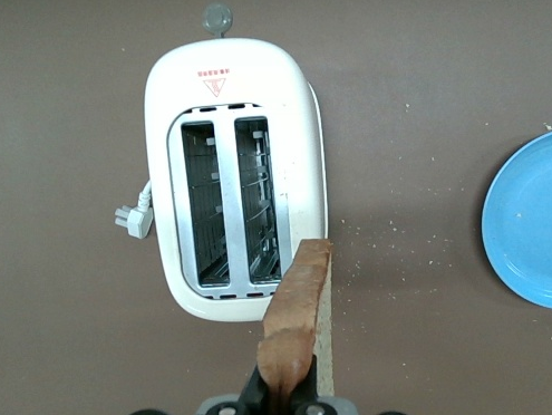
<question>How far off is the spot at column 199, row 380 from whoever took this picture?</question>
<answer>53.5 cm</answer>
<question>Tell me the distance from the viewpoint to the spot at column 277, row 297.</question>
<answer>17.1 cm</answer>
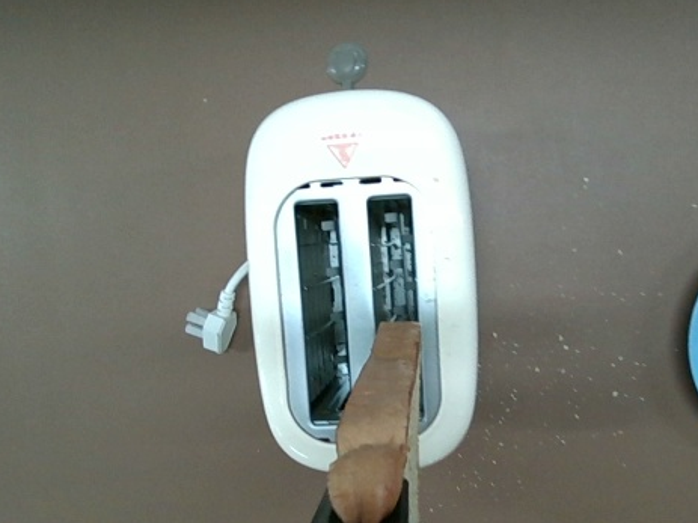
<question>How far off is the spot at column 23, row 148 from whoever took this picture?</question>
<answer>53.2 cm</answer>
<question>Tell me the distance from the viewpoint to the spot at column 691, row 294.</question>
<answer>44.6 cm</answer>
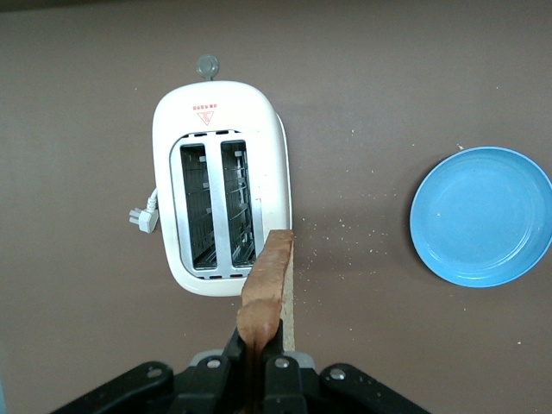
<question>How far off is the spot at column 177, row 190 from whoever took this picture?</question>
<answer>34.0 cm</answer>
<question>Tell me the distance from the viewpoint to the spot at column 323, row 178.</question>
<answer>48.6 cm</answer>
